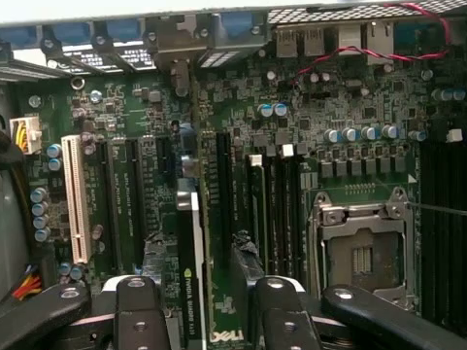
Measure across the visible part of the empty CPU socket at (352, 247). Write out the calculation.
Actual size ≈ 6.6 cm
Opposite edges: (317, 244), (408, 252)
Apparent size = √((408 − 317)² + (252 − 244)²) = 91 px
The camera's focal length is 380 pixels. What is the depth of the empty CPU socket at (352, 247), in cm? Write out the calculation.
Distance from the camera = focal length × actual size ÷ apparent size = 380 × 6.6 ÷ 91 = 27.6 cm
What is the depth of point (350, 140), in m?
0.261
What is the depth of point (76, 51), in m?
0.154
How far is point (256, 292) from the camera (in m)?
0.106
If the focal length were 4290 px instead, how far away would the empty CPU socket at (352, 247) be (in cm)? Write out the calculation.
Distance from the camera = focal length × actual size ÷ apparent size = 4290 × 6.6 ÷ 91 = 311.1 cm
